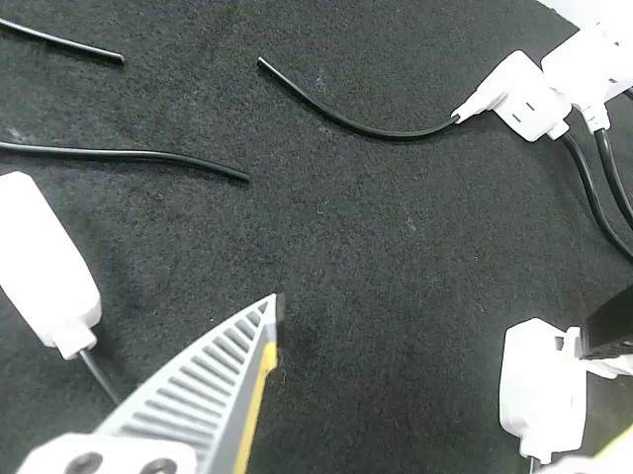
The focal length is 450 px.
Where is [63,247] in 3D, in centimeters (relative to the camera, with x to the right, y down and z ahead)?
(-7.2, 0.4, 13.5)

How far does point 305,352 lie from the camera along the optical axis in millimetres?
173

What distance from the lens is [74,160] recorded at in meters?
0.17

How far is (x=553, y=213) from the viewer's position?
262mm

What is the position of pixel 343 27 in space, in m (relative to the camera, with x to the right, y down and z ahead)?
(0.022, -0.120, 0.260)

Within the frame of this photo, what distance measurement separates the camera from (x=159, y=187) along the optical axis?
7.04 inches

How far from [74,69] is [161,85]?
0.03m

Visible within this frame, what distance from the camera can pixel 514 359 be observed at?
0.638 feet

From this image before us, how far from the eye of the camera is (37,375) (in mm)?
139

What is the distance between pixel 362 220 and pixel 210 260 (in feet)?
0.24

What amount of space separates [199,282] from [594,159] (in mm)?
275

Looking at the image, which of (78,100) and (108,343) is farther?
(78,100)

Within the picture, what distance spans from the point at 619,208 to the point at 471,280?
0.468ft

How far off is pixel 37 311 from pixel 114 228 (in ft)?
0.15

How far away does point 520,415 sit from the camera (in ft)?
0.59

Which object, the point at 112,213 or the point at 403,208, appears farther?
the point at 403,208

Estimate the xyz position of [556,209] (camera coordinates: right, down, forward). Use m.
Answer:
(0.147, -0.014, 0.264)

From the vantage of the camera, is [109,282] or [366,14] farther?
[366,14]

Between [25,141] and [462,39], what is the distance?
0.26m

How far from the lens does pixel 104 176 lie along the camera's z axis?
0.565 ft

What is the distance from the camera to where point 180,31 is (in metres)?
0.21

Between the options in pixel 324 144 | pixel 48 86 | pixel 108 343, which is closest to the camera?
pixel 108 343

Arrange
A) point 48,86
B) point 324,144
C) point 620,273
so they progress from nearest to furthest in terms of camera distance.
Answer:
point 48,86
point 324,144
point 620,273
